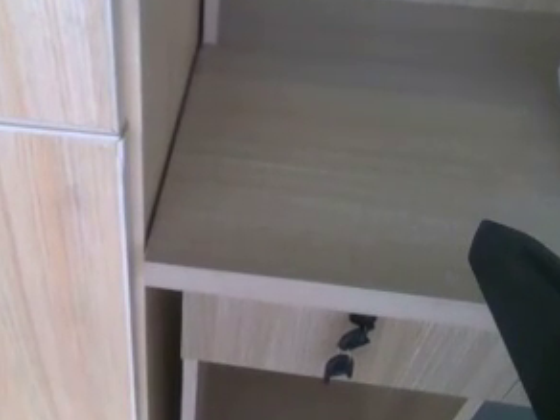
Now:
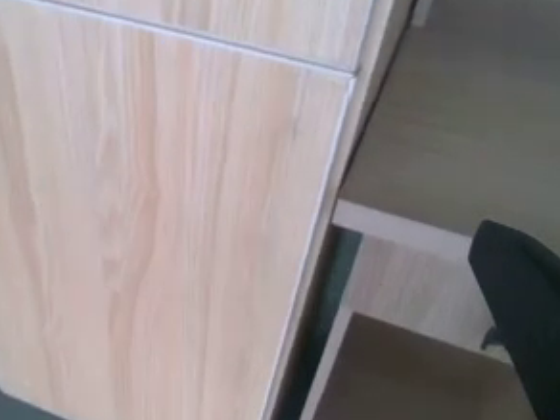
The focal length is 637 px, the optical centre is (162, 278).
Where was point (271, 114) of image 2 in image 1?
[46, 187]
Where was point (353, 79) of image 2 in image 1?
[121, 140]
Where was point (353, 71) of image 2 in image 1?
[118, 133]
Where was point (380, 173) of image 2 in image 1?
[188, 222]
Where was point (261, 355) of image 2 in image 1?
[118, 419]
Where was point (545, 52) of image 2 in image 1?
[335, 52]
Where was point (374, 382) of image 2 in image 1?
[253, 395]
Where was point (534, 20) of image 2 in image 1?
[320, 18]
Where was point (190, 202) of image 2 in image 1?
out of view
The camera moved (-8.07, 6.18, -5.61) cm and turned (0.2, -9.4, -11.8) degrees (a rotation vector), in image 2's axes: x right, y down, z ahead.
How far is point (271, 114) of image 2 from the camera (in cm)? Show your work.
Same point in image 1: (46, 187)
Lens distortion: small
Corrected for the turn = (46, 187) rotated by (-0.2, 9.4, 11.8) degrees = (171, 180)
Disparity in x = 171 - 271 = -100 px
Pixels from centre = 171 - 162 = 9 px
Depth = (focal length · move right - pixels from centre · move ahead) / disparity = (637 · (-8.07) - 9 · (-5.61)) / (-100) = (-5140.59 - (-50.49)) / (-100) = -5090.1 / (-100) = 50.9 cm
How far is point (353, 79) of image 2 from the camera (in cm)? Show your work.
Same point in image 1: (121, 140)
Lens distortion: small
Corrected for the turn = (121, 140) rotated by (-0.2, 9.4, 11.8) degrees = (254, 147)
Disparity in x = 254 - 353 = -99 px
Pixels from centre = 254 - 162 = 92 px
Depth = (focal length · move right - pixels from centre · move ahead) / disparity = (637 · (-8.07) - 92 · (-5.61)) / (-99) = (-5140.59 - (-516.12)) / (-99) = -4624.47 / (-99) = 46.7 cm
